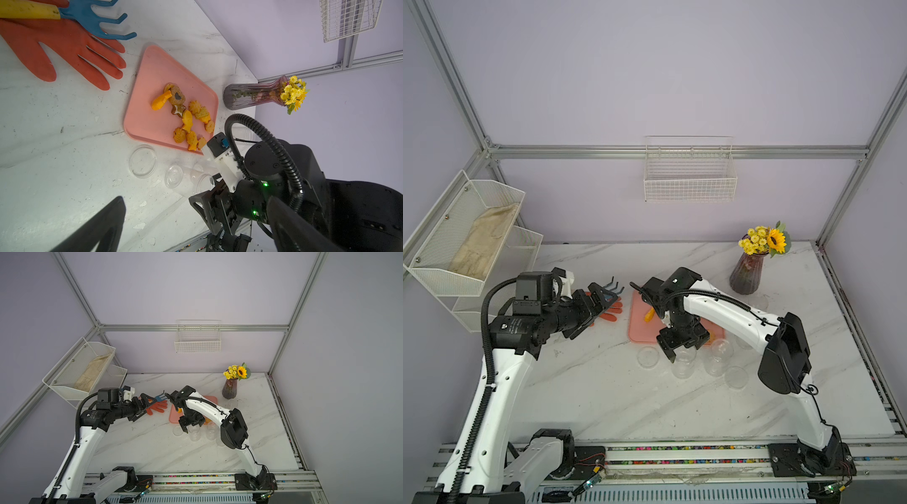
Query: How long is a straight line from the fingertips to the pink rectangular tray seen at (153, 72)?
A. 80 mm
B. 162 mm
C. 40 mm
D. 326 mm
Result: D. 326 mm
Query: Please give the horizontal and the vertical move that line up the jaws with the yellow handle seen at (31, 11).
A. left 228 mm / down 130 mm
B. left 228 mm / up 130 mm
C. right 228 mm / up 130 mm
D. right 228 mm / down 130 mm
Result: B. left 228 mm / up 130 mm
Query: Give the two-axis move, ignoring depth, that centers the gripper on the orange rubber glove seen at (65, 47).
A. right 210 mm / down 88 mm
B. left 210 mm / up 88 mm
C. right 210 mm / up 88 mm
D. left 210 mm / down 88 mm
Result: B. left 210 mm / up 88 mm
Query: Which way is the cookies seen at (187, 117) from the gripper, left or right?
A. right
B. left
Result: B. left
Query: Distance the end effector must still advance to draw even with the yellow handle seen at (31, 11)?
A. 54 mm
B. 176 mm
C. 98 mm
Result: B. 176 mm
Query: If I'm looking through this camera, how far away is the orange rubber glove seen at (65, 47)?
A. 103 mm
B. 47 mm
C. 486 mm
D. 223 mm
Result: D. 223 mm
